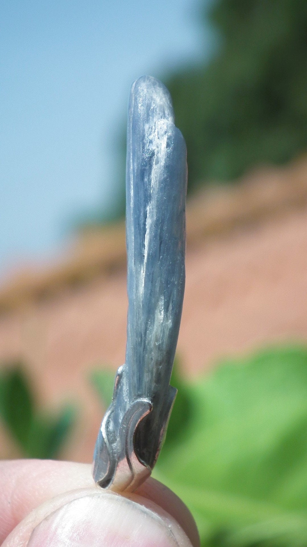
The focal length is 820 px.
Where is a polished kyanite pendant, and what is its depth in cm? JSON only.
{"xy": [146, 289], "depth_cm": 9.1}
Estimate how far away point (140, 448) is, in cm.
9.1
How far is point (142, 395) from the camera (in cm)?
9.1
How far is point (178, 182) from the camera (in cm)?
9.1
